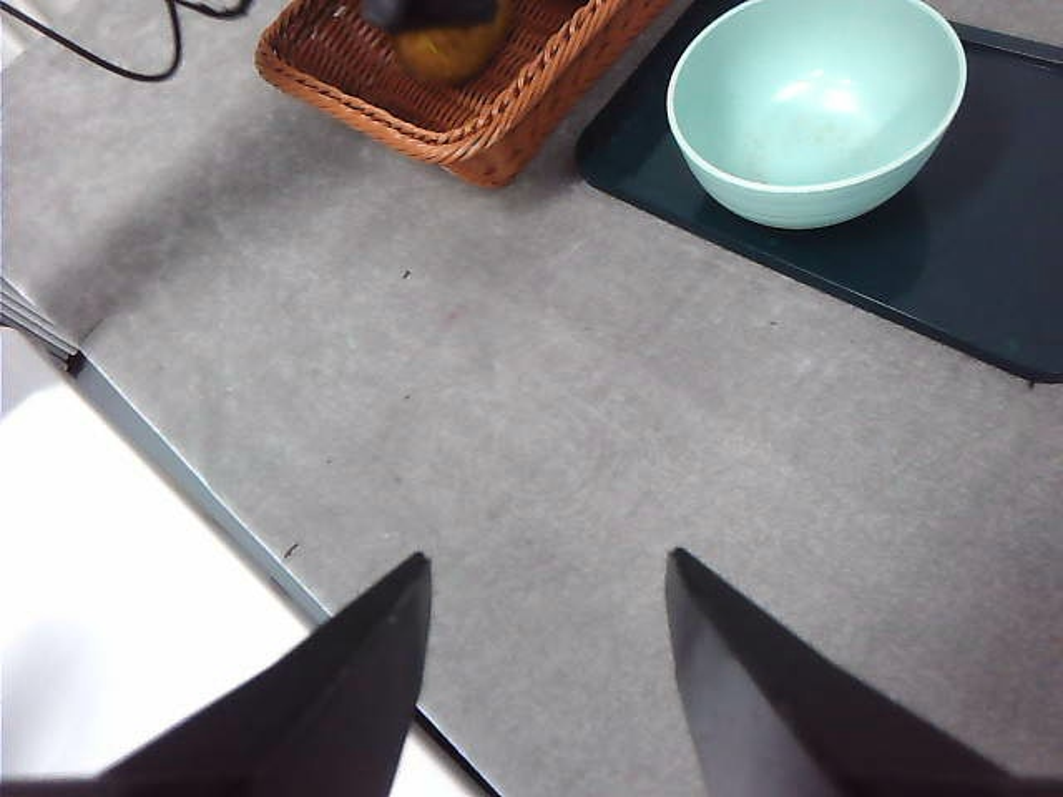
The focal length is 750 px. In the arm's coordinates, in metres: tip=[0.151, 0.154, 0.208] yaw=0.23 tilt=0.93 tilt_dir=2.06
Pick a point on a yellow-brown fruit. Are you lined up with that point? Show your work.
Yellow-brown fruit: pixel (439, 48)
Spot straight below the gripper: (703, 718)
Gap right in the image: about -0.105 m
Gap up in the image: about 0.341 m
Image right, in the arm's axes = (cos(yaw), sin(yaw)) = (cos(0.23), sin(0.23)) = (0.974, 0.228)
Image up, in the arm's axes = (-sin(yaw), cos(yaw)) = (-0.228, 0.974)
Move = gap right * image right + gap up * image up = -0.105 * (0.974, 0.228) + 0.341 * (-0.228, 0.974) = (-0.180, 0.308) m
Goal = tip + move = (0.151, 0.154) + (-0.180, 0.308) = (-0.029, 0.462) m
Distance to move = sqrt((-0.180)^2 + 0.308^2) = 0.357 m
Lined up (within 0.02 m)? 0.357 >= 0.02, so no
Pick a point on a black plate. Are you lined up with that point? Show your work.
Black plate: pixel (979, 248)
Spot straight below the gripper: (703, 718)
Gap right in the image: about 0.136 m
Gap up in the image: about 0.184 m
Image right, in the arm's axes = (cos(yaw), sin(yaw)) = (cos(0.23), sin(0.23)) = (0.974, 0.228)
Image up, in the arm's axes = (-sin(yaw), cos(yaw)) = (-0.228, 0.974)
Move = gap right * image right + gap up * image up = 0.136 * (0.974, 0.228) + 0.184 * (-0.228, 0.974) = (0.091, 0.210) m
Goal = tip + move = (0.151, 0.154) + (0.091, 0.210) = (0.242, 0.364) m
Distance to move = sqrt(0.091^2 + 0.210^2) = 0.229 m
Lined up (within 0.02 m)? 0.229 >= 0.02, so no
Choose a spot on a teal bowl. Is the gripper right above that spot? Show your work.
Teal bowl: pixel (813, 102)
Spot straight below the gripper: (703, 718)
Gap right in the image: about 0.084 m
Gap up in the image: about 0.282 m
Image right, in the arm's axes = (cos(yaw), sin(yaw)) = (cos(0.23), sin(0.23)) = (0.974, 0.228)
Image up, in the arm's axes = (-sin(yaw), cos(yaw)) = (-0.228, 0.974)
Move = gap right * image right + gap up * image up = 0.084 * (0.974, 0.228) + 0.282 * (-0.228, 0.974) = (0.018, 0.294) m
Goal = tip + move = (0.151, 0.154) + (0.018, 0.294) = (0.169, 0.448) m
Distance to move = sqrt(0.018^2 + 0.294^2) = 0.295 m
Lined up (within 0.02 m)? 0.295 >= 0.02, so no
